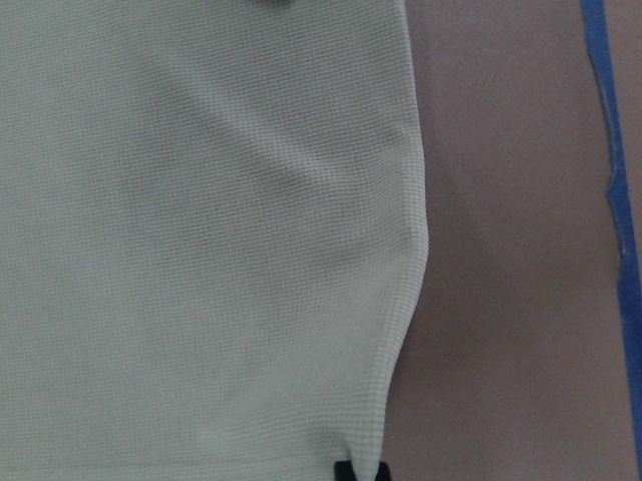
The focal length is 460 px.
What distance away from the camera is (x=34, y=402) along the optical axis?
22.8cm

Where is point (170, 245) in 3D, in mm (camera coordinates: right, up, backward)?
(-73, -3, -224)

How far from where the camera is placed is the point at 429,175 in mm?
214

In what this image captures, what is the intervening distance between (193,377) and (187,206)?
0.081 metres

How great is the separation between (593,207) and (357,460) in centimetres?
15.0

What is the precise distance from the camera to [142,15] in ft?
0.734

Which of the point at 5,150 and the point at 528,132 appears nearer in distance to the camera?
the point at 528,132

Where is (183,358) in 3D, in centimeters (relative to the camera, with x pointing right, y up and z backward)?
(-6.6, -5.7, -22.1)

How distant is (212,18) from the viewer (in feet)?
0.733

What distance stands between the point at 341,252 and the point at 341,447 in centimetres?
8.7

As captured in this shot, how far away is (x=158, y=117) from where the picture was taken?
224 mm

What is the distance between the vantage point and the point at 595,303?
0.674 ft

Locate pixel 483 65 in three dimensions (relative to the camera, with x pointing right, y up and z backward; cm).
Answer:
(7.3, 7.9, -21.1)

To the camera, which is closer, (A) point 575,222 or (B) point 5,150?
(A) point 575,222

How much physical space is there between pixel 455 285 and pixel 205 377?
125 millimetres

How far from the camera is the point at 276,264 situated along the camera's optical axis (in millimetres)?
219

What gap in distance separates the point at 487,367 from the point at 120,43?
0.231 m

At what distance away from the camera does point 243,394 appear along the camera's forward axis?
212 mm

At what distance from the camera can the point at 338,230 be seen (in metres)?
0.216

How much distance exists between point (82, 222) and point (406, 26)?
0.181 metres
